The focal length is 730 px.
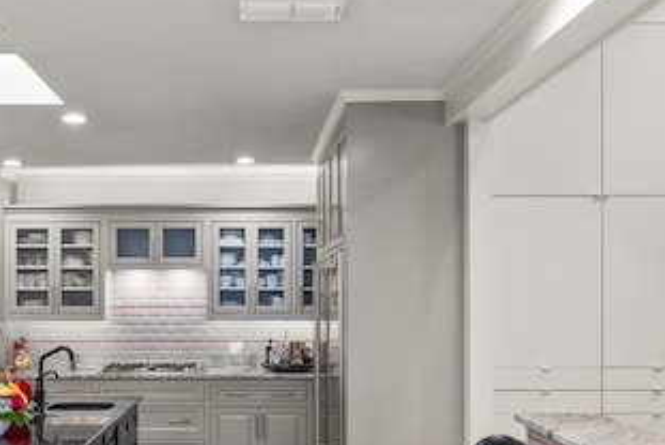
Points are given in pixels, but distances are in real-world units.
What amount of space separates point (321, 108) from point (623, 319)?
1.90 metres

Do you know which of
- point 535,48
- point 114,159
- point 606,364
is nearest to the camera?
point 535,48

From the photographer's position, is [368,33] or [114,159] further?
[114,159]

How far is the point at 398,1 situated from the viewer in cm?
269

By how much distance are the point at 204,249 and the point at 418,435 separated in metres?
2.98

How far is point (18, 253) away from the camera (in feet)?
19.7

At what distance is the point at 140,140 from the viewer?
16.4 ft

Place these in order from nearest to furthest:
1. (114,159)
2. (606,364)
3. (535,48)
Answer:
(535,48) < (606,364) < (114,159)

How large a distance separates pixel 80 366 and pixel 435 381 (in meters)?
3.66

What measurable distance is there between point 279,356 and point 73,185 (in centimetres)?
238

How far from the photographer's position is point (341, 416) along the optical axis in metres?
3.93

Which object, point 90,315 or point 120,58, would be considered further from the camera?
point 90,315

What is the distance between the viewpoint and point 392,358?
379cm

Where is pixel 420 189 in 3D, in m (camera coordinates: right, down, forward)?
(0.43, -0.16, 3.87)

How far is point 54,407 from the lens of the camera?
4.04m

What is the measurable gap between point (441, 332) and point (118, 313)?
352cm

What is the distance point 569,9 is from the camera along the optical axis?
2.46 meters

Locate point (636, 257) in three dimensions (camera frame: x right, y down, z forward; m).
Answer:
(1.44, 0.18, 3.74)

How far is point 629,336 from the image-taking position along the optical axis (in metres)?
3.71

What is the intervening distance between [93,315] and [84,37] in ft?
12.0

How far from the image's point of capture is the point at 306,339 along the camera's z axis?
21.3ft

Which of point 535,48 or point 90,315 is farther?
point 90,315

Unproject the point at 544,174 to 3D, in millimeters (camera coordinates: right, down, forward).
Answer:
(1008, -223, 3744)
